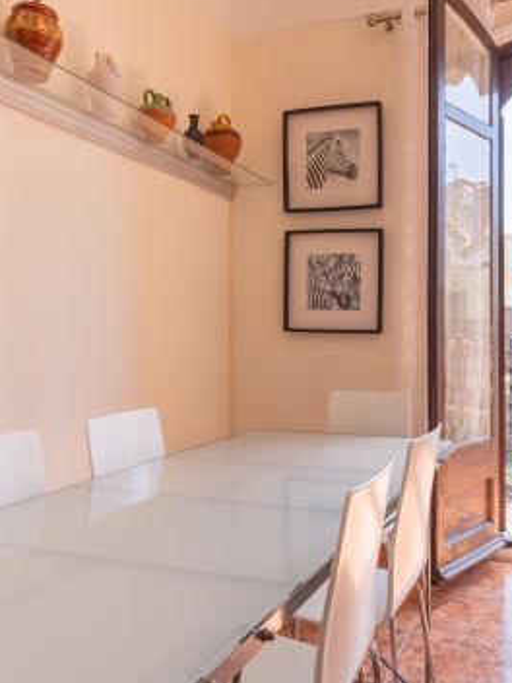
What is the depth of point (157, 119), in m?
2.693
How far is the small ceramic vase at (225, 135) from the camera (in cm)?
312.7
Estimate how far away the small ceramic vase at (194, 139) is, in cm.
303.5
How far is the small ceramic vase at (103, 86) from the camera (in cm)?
243.8
